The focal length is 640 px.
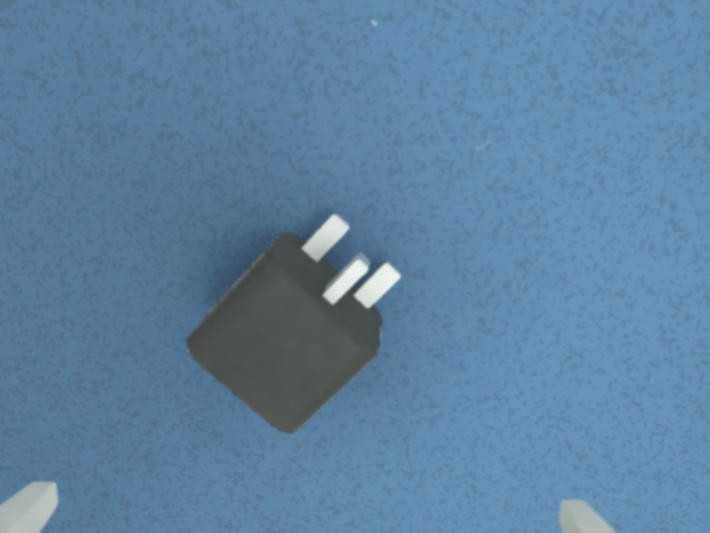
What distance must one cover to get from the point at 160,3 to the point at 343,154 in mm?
70

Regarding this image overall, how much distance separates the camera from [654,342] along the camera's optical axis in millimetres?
208

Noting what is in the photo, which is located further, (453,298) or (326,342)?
(453,298)

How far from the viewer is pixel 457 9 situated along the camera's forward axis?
18.3cm

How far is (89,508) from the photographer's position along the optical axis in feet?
0.807

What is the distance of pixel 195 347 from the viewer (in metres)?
0.182

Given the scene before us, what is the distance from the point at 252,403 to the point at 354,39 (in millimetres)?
111

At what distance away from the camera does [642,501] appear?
0.226 meters

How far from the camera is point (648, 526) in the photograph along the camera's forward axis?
0.749 ft

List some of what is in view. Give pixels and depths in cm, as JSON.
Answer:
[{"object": "plug", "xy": [293, 327], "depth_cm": 17.7}]

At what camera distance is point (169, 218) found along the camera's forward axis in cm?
20.8

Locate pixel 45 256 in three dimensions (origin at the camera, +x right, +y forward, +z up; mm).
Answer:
(-105, 216, 3)

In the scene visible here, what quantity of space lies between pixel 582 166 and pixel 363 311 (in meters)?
0.080

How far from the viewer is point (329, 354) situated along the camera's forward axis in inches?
7.03

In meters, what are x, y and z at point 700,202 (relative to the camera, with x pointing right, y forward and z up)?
(0.105, 0.193, 0.020)

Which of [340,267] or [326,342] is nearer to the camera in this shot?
[326,342]

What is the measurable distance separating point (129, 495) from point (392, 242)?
142mm
